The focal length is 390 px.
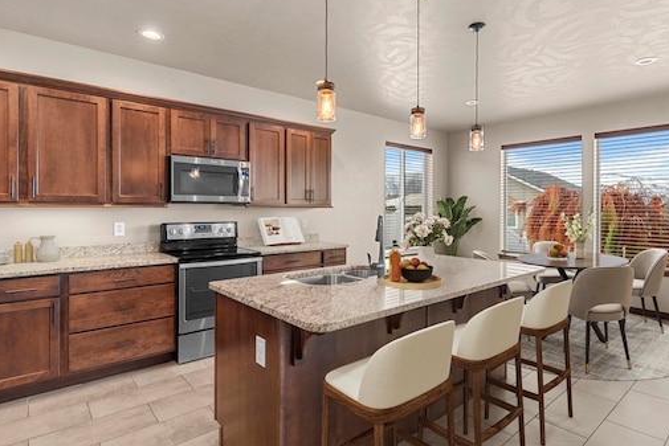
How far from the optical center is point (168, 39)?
321cm

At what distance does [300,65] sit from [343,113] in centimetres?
163

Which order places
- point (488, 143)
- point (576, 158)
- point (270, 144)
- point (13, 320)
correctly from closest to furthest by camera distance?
point (13, 320) < point (270, 144) < point (576, 158) < point (488, 143)

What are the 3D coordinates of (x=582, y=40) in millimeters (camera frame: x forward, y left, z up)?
(2980, -1997, 1472)

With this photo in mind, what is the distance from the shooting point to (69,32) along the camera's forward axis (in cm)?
311

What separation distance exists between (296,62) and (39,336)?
297cm

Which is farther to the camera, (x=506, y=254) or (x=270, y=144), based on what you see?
(x=506, y=254)

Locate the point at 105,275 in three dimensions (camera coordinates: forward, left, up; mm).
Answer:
(3185, 1770, -403)

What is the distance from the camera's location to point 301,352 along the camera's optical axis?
1.79m

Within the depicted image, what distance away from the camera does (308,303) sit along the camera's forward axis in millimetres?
1819

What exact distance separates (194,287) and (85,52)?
7.36 ft

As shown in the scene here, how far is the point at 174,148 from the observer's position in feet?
12.2

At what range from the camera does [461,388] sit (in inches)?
93.4

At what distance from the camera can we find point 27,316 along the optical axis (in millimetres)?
2897

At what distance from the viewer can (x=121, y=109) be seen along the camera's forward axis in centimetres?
344

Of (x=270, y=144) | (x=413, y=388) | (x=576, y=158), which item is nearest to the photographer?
(x=413, y=388)

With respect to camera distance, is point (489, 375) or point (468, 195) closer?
point (489, 375)

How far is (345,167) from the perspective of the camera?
17.5ft

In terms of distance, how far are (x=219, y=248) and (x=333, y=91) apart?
7.98ft

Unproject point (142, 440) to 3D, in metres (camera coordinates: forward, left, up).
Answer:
(2.47, 1.13, -1.28)

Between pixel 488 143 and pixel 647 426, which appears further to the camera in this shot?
pixel 488 143

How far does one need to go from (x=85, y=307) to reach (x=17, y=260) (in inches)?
26.9

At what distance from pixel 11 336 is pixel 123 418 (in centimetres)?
99
